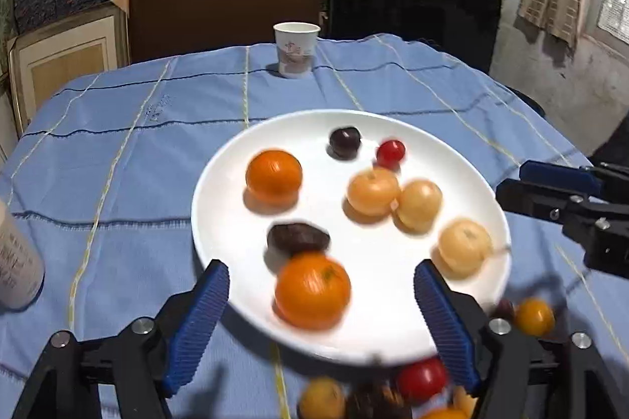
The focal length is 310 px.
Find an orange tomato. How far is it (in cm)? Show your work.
Location: (312, 289)
Endpoints: (278, 275), (345, 308)
Apparent span = √((345 - 278)² + (308 - 275)²) = 75 px
Real span ≈ 4.3 cm
Distance from the camera = focal length · real span / apparent span = 310 · 4.3 / 75 = 17.8 cm
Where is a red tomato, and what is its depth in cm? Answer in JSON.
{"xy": [421, 379], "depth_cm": 14.5}
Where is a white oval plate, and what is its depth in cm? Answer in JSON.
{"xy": [381, 328], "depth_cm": 18.6}
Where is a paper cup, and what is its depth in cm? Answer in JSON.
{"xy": [295, 38], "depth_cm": 43.1}
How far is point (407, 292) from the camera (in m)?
0.208
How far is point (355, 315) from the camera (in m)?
0.192
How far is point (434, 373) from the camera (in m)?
0.146
